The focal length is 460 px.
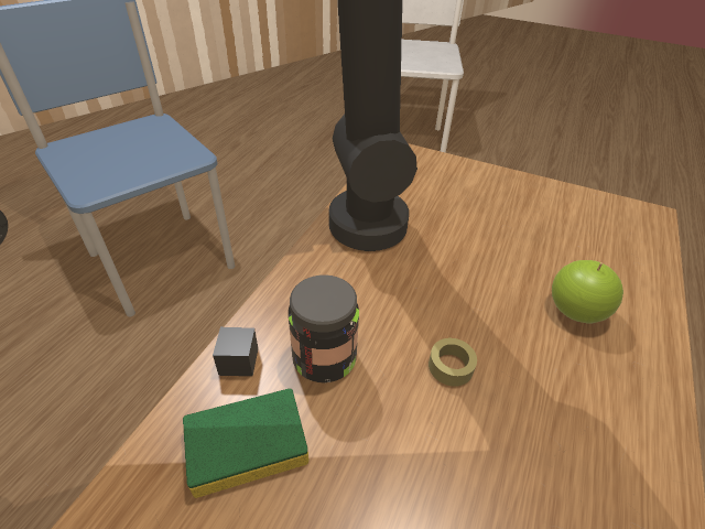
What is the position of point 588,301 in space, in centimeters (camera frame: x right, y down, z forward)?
(26.2, 4.1, 51.4)

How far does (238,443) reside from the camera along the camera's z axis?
40.7 cm

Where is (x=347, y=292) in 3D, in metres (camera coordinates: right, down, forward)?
(-0.005, 0.027, 0.446)

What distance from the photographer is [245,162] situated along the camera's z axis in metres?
2.30

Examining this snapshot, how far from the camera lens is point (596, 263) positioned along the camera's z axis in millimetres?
533

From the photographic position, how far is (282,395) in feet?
1.45

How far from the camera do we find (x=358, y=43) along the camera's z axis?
47.2 centimetres

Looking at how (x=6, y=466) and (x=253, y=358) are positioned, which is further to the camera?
(x=6, y=466)

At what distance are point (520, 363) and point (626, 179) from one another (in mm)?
2199

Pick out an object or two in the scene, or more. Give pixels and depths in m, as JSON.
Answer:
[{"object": "jar", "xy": [324, 327], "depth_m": 0.422}, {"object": "sponge", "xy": [242, 442], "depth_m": 0.408}, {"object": "cube", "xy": [236, 352], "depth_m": 0.467}]

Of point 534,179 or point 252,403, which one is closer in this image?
point 252,403

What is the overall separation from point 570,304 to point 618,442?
0.15 metres

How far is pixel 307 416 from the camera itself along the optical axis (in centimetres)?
45.8

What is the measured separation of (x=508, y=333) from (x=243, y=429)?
31.4 cm

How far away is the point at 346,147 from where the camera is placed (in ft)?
1.85

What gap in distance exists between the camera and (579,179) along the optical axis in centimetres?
228.3

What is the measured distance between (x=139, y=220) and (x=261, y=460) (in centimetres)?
177.9
